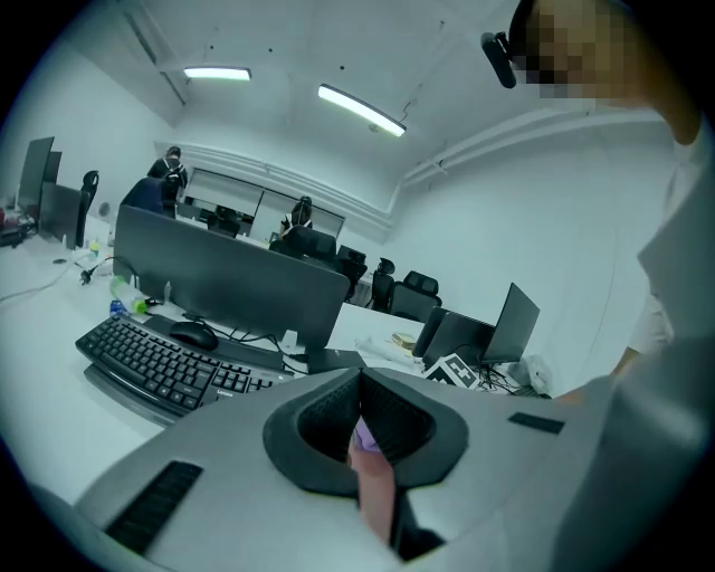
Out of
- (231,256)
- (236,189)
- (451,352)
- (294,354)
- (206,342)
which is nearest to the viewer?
(206,342)

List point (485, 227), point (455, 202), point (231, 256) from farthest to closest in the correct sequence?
point (455, 202), point (485, 227), point (231, 256)

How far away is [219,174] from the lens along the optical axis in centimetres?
253.1

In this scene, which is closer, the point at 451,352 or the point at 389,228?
the point at 451,352

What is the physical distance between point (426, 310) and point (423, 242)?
129.8cm

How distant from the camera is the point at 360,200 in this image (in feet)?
8.971

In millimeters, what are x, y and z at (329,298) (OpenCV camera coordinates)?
(-84, 38, 467)

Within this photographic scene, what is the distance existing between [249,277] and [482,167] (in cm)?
280.1

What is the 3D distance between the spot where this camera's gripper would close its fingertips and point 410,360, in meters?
0.587

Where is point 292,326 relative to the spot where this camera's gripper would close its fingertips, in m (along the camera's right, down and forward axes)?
(-0.200, 0.065, 0.348)

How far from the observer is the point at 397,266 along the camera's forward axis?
3.010 m

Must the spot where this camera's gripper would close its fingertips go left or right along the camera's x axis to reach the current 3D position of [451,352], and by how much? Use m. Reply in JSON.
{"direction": "right", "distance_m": 0.407}

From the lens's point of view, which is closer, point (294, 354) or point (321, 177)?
point (294, 354)

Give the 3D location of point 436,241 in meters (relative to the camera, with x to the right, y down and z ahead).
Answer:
(1.097, -0.622, 2.244)

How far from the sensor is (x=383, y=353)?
624mm

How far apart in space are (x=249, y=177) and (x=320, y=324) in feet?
12.347

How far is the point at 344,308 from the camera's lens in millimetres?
1032

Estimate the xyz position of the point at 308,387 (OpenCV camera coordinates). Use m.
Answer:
(-0.026, 0.053, 0.078)

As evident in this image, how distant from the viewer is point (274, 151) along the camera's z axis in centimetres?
239.0

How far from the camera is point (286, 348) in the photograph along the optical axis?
454 mm

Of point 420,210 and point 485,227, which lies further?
point 420,210

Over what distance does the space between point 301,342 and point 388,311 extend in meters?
1.341

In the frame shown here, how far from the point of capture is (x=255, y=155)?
2.321 metres

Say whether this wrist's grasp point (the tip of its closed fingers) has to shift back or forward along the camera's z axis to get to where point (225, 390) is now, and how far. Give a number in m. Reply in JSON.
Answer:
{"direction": "forward", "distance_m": 0.099}

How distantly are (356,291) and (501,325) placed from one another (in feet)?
9.716

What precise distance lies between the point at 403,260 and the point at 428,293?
52.71 inches

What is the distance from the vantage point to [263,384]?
0.258m
